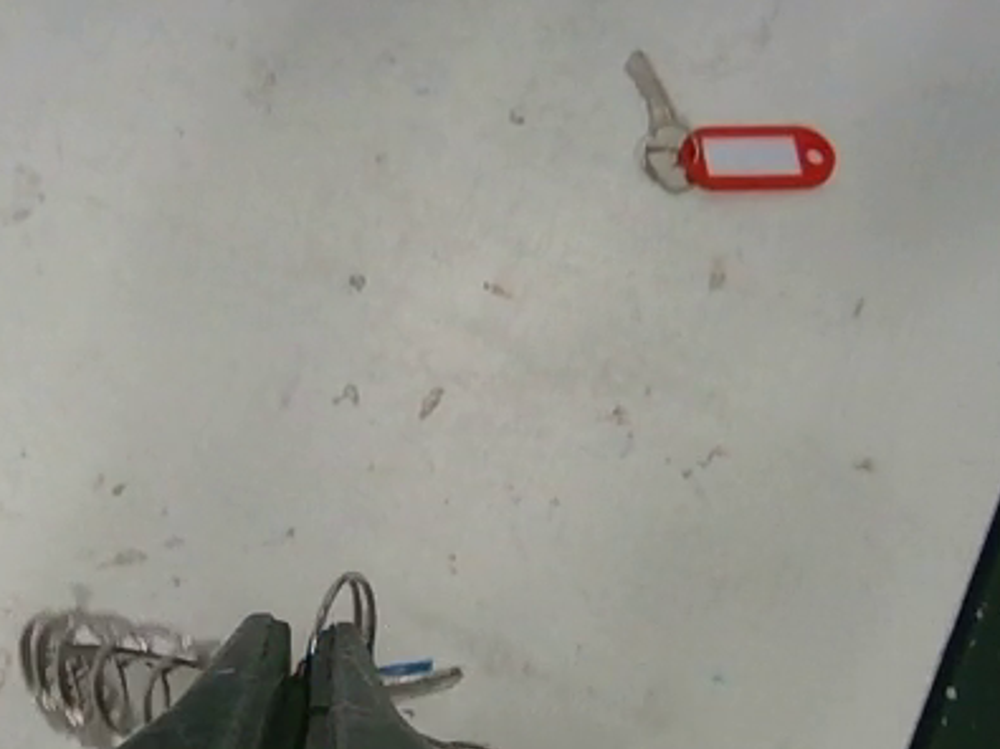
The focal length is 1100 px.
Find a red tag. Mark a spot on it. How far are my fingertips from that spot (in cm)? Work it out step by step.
Where the fingertips would meet: at (305, 641), depth ≈ 14.9 cm
Red tag: at (732, 155), depth ≈ 34.0 cm
Forward = object depth − fingertip depth = 34.0 − 14.9 = 19.1 cm
Right of the fingertips ≈ 12.6 cm
Down from the fingertips ≈ -12.9 cm
Total distance = √(forward² + right² + down²) = √(19.1² + 12.6² + (-12.9)²) = 26.3 cm
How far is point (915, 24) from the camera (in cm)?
35.8
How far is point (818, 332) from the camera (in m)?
0.325
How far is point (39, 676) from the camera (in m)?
0.296
